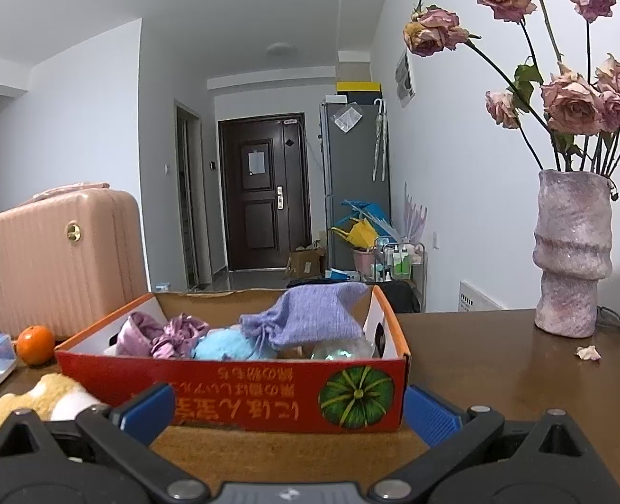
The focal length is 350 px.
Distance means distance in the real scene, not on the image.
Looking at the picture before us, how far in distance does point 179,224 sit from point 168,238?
1.033 feet

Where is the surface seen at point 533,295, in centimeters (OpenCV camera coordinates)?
(64.3, 10.2, 86.3)

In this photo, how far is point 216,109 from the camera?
4.527 meters

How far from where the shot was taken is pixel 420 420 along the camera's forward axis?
112 mm

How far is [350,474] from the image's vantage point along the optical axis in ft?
0.696

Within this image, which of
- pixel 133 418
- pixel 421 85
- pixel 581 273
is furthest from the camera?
pixel 421 85

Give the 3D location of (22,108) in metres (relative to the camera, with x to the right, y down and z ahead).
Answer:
(-2.770, -1.573, 2.408)

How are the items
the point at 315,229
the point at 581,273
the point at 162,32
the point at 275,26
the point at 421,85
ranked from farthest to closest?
the point at 315,229 → the point at 275,26 → the point at 162,32 → the point at 421,85 → the point at 581,273

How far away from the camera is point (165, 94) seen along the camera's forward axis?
116.64 inches

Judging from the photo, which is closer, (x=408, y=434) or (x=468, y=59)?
(x=408, y=434)

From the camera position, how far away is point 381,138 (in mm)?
2893

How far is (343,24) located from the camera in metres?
2.786

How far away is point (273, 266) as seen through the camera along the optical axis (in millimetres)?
4892

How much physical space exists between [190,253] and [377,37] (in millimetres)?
2907

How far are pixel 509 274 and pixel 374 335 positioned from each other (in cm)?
83.3

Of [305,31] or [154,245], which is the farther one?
[305,31]

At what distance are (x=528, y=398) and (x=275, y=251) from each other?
182.47 inches

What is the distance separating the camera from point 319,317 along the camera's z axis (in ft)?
0.993

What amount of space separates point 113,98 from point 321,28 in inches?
81.12

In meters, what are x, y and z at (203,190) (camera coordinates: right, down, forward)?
(-1.226, -0.738, 3.954)

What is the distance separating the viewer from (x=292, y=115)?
456.1cm

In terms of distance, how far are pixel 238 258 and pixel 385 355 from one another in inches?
184.59
